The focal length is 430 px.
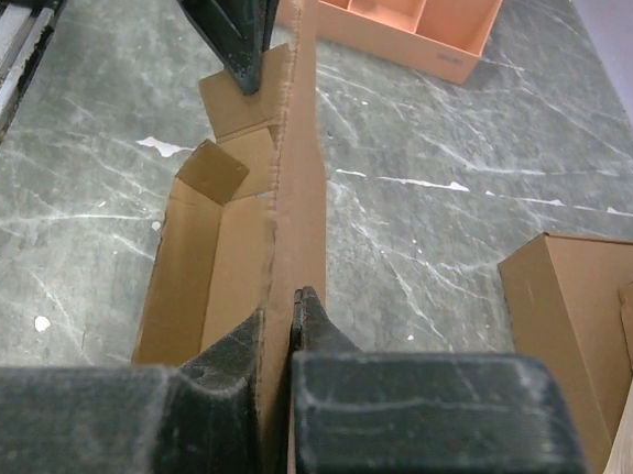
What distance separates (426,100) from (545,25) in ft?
1.04

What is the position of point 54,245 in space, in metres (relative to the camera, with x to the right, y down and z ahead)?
(-0.197, 0.007, 0.321)

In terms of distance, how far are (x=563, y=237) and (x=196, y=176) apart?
303mm

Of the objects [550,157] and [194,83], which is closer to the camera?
[194,83]

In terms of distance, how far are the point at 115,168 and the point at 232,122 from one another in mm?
111

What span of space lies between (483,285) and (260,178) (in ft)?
0.74

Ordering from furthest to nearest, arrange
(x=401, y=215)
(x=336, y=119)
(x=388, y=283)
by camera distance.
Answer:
(x=336, y=119), (x=401, y=215), (x=388, y=283)

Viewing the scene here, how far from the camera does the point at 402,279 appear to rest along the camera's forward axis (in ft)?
1.24

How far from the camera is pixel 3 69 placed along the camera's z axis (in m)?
0.39

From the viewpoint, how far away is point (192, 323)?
285 millimetres

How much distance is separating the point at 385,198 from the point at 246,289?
186mm

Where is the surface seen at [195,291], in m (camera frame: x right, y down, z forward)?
(-0.083, 0.038, 0.296)

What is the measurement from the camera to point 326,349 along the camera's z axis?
8.8 cm

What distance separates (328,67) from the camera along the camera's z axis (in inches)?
19.44

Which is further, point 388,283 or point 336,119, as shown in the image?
point 336,119

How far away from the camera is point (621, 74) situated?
63.4 centimetres

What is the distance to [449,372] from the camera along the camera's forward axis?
33 millimetres

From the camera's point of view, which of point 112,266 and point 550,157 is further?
point 550,157

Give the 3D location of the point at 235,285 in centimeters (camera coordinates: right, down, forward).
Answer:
(-5.6, 3.3, 29.8)

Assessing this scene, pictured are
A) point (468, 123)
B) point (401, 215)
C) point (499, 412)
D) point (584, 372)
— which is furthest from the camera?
point (468, 123)

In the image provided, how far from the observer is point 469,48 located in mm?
537

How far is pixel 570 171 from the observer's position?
0.51 m

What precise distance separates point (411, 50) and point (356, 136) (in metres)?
0.15
